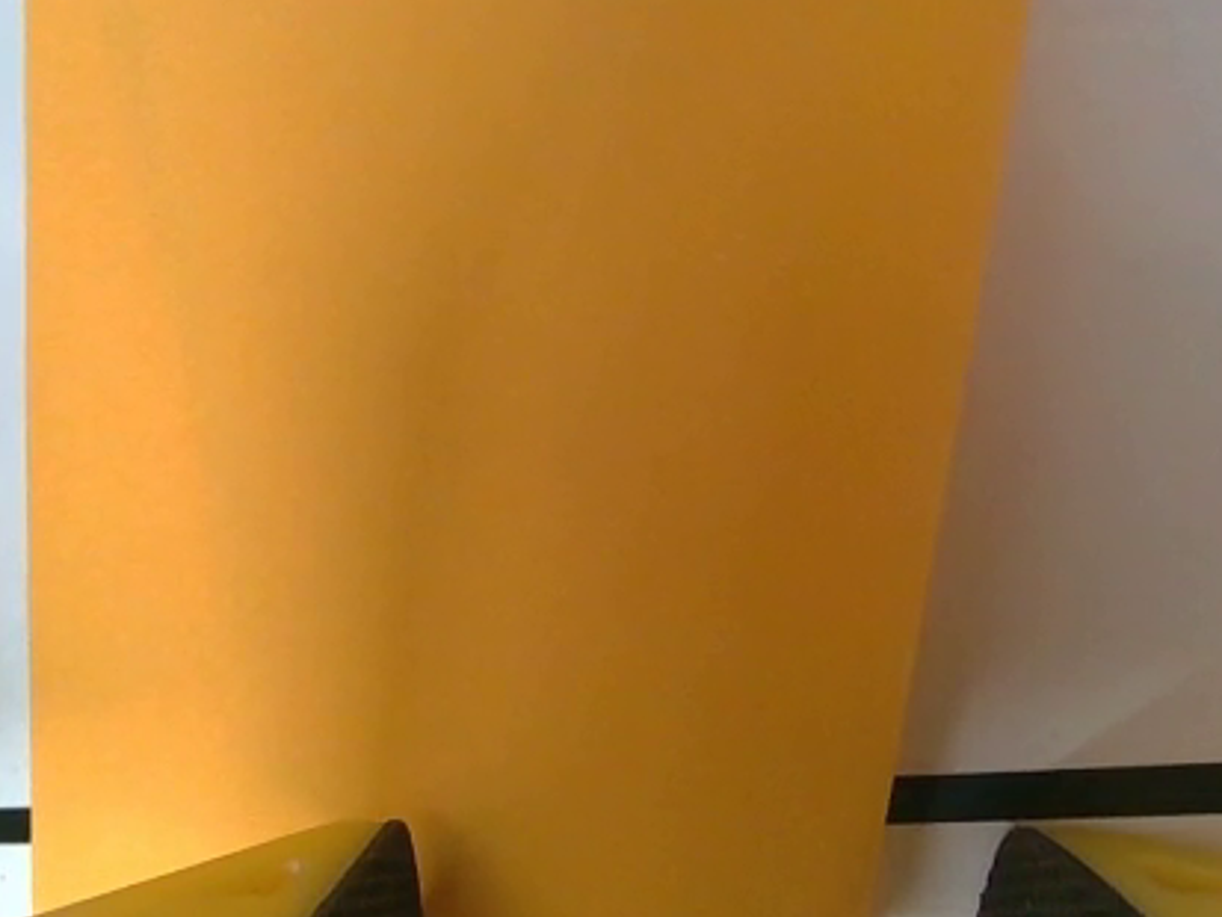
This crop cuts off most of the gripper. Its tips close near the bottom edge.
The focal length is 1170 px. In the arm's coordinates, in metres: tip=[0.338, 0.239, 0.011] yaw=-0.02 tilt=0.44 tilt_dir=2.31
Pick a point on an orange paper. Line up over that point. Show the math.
Orange paper: at (507, 252)
Going straight down, the gripper lands at: (720, 875)
Error right in the image ≈ -0.016 m
Error up in the image ≈ 0.049 m
Image right, in the arm's axes = (cos(yaw), sin(yaw)) = (cos(-0.02), sin(-0.02)) = (1.000, -0.020)
Image up, in the arm's axes = (-sin(yaw), cos(yaw)) = (0.020, 1.000)
Move = error right * image right + error up * image up = -0.016 * (1.000, -0.020) + 0.049 * (0.020, 1.000) = (-0.015, 0.049) m
Goal = tip + move = (0.338, 0.239) + (-0.015, 0.049) = (0.323, 0.288) m
Length of the move = sqrt((-0.015)^2 + 0.049^2) = 0.051 m
Lined up before moving (within 0.02 m)? 0.051 >= 0.02, so no
